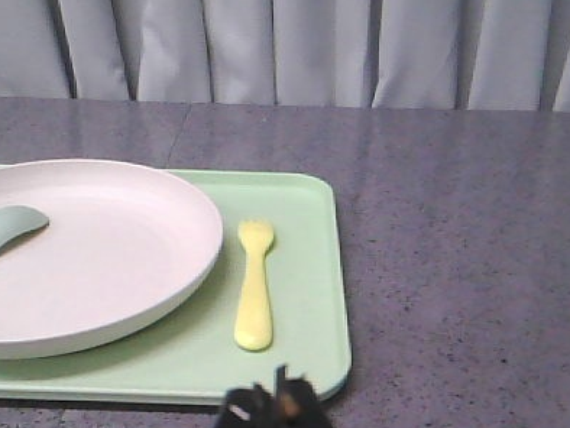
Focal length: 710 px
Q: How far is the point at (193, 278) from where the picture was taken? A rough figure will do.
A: Measured from the camera, the point at (193, 278) is 41 centimeters away.
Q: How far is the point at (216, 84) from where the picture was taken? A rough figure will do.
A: Measured from the camera, the point at (216, 84) is 76 centimeters away.
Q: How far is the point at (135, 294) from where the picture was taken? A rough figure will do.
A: Measured from the camera, the point at (135, 294) is 44 centimeters away.
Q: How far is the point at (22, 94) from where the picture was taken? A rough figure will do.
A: Measured from the camera, the point at (22, 94) is 77 centimeters away.
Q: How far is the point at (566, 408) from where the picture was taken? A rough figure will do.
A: Measured from the camera, the point at (566, 408) is 37 centimeters away.
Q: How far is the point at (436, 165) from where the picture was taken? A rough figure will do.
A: Measured from the camera, the point at (436, 165) is 64 centimeters away.
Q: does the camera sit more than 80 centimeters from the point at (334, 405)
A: nope
